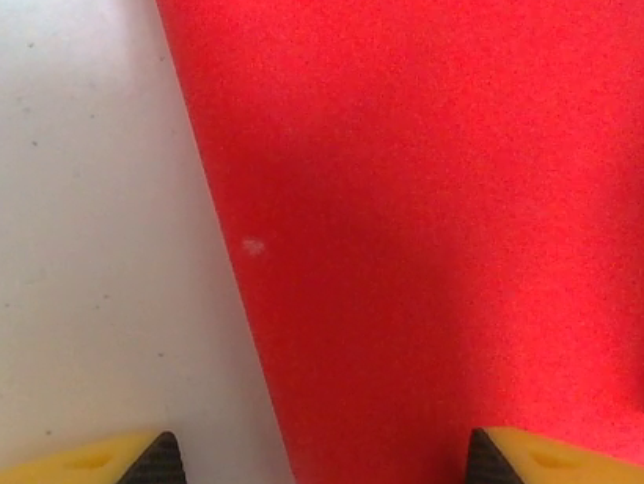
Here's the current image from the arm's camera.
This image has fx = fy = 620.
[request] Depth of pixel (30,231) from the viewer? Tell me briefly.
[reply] I'd estimate 3.3 in.
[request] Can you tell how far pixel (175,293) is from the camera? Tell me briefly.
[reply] Roughly 3.6 in.
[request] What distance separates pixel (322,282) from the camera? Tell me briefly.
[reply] Looks like 3.6 in.
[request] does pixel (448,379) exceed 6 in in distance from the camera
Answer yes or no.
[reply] No.
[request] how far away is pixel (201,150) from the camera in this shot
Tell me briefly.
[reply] I'd estimate 3.4 in.
